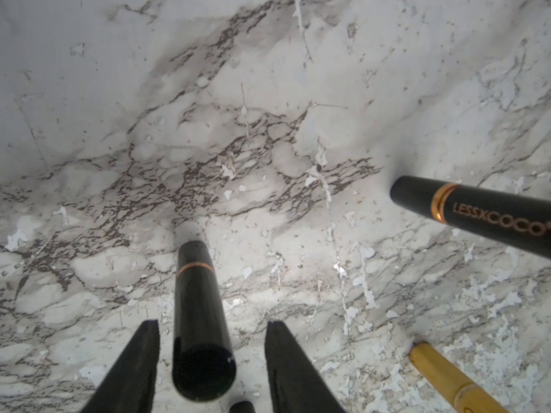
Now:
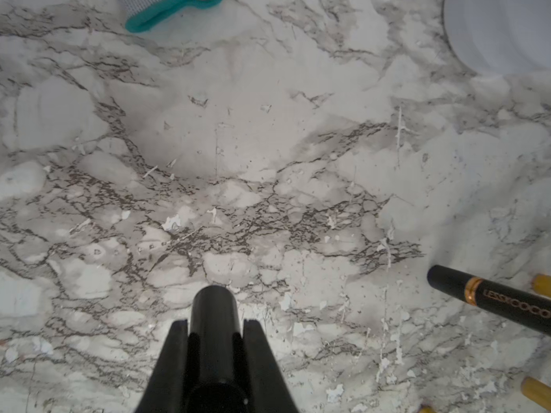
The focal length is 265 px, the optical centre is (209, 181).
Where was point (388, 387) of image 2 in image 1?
[362, 336]
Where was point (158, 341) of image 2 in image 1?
[58, 365]
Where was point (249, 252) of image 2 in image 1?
[127, 242]
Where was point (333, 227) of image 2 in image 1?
[232, 177]
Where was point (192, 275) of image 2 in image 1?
[67, 289]
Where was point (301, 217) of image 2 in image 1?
[182, 179]
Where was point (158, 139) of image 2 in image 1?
out of view
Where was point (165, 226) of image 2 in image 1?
[9, 246]
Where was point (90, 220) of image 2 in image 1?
out of view
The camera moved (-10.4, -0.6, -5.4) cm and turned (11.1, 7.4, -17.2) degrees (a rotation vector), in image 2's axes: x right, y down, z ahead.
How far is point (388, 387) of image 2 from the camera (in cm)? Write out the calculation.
In image 1: (362, 336)
Lens distortion: small, but non-square pixels can throw off triangulation
Estimated depth ≈ 21.8 cm
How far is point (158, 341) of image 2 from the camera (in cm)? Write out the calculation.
In image 1: (58, 365)
Lens distortion: small, but non-square pixels can throw off triangulation
Estimated depth ≈ 17.8 cm
